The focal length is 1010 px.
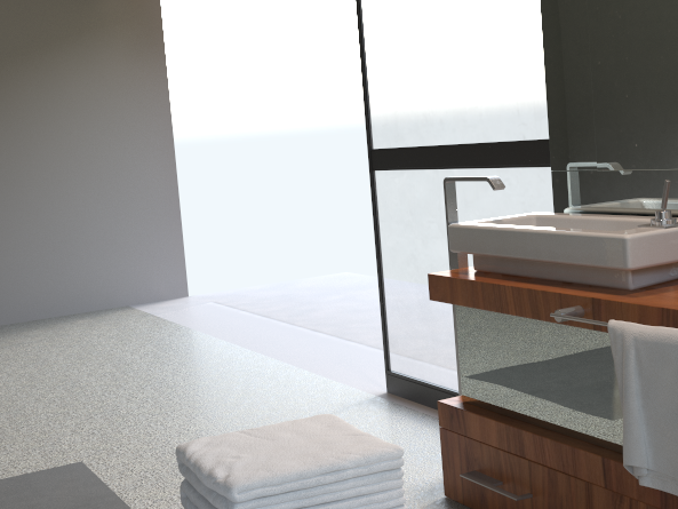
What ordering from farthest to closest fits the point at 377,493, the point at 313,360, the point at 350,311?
the point at 350,311 → the point at 313,360 → the point at 377,493

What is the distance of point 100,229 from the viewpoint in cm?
754

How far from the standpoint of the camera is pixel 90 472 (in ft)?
12.2

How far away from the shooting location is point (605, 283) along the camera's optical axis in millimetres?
2630

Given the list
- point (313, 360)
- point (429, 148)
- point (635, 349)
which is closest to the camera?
point (635, 349)

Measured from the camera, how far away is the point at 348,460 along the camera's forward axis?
166 cm

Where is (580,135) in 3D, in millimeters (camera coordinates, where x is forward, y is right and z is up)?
(3149, 742, 367)

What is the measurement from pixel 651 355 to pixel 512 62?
3.82 meters

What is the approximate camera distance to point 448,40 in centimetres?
629

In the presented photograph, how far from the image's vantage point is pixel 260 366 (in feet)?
17.3

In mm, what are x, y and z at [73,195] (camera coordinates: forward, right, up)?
(7430, -1967, 441)

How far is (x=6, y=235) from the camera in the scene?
7212mm

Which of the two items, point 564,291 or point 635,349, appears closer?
point 635,349

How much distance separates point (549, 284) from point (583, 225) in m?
0.34

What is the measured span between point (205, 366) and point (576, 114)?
283 centimetres

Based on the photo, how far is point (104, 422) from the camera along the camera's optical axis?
4.40 metres

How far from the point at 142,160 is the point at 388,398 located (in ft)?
12.8

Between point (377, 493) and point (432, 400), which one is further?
point (432, 400)

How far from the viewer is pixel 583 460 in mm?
2630

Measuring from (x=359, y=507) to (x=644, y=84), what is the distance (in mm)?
1703

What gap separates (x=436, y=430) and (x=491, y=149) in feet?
3.60

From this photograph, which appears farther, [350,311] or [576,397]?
[350,311]

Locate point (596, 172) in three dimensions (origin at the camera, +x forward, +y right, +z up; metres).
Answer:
(3.11, 0.78, 0.25)
